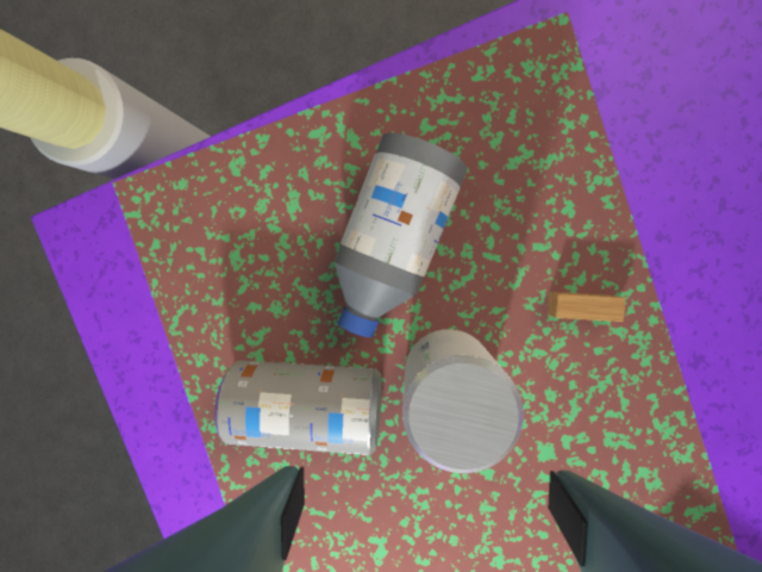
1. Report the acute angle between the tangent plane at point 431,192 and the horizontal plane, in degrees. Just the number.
29
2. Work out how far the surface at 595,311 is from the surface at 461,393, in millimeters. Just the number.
150
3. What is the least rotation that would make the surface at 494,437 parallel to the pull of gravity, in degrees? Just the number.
90
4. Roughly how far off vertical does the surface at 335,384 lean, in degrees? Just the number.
38
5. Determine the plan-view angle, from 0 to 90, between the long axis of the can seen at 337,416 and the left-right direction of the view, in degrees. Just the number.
2
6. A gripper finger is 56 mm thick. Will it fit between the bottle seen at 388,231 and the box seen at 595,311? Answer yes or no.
Yes
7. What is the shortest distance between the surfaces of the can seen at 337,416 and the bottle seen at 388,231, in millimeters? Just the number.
27
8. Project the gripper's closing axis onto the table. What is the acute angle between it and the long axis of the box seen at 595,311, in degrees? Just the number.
3
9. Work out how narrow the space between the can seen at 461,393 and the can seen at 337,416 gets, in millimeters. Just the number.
19
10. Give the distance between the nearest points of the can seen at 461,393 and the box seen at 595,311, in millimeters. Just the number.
60
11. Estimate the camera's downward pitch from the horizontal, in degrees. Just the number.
85
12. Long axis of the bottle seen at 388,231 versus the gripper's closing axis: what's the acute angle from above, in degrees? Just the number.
68
